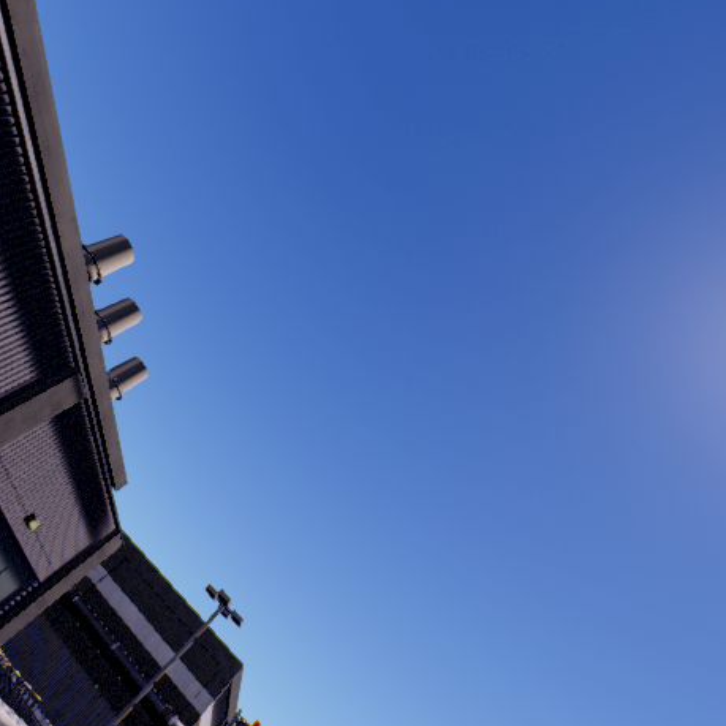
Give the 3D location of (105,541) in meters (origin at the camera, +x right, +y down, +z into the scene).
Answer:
(-8.56, 5.71, 16.57)

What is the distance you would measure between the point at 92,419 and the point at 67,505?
131 inches

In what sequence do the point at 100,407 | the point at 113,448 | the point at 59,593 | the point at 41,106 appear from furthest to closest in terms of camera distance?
the point at 113,448 → the point at 100,407 → the point at 59,593 → the point at 41,106

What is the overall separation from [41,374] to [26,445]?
2.04 meters

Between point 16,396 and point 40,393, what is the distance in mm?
442

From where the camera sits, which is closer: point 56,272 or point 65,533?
point 56,272

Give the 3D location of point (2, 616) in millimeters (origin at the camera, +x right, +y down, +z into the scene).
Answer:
(-10451, 7133, 14524)

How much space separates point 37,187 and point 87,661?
35.0 meters

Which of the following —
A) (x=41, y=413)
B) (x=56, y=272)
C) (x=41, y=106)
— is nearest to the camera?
(x=56, y=272)

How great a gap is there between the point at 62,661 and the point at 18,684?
689 inches

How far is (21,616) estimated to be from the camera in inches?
588

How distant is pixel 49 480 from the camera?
42.0 ft

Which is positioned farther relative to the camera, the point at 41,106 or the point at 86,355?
the point at 86,355

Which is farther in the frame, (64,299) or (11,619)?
(11,619)

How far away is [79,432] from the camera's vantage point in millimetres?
12705

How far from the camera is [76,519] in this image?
14807mm

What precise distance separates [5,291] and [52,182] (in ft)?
29.3

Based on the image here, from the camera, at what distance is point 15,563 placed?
45.4 ft

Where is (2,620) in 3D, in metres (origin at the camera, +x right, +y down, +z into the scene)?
(-10.45, 7.27, 14.54)

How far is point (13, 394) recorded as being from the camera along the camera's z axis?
10.3 meters

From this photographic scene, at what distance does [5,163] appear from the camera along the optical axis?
746 centimetres

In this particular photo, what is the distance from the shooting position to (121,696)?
105ft

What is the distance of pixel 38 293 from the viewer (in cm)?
935
